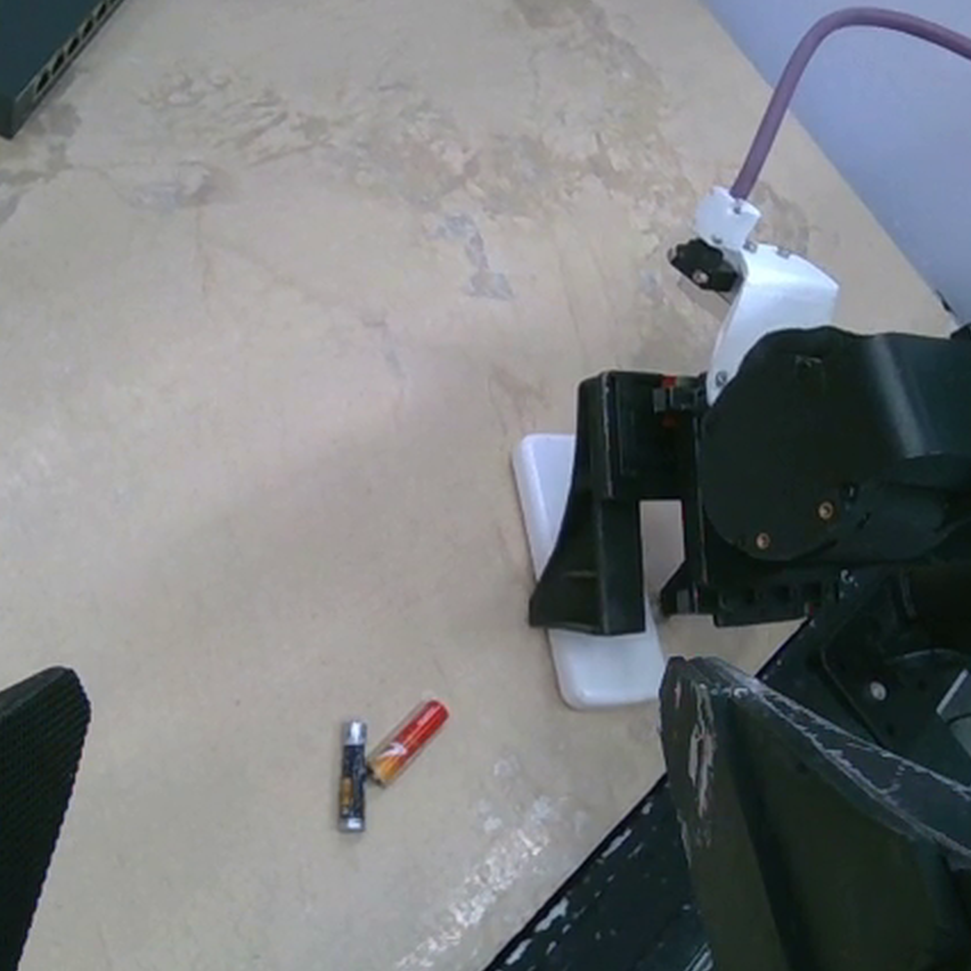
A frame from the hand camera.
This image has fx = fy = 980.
Q: How far past the fingertips, in the pointing direction, is the red-orange battery at <425, 721>? (in mm)
A: 124
Q: Is the red-orange battery at <425, 721> left or right of the gripper, and by how much? (in mm) Use signs: + is right.
A: 4
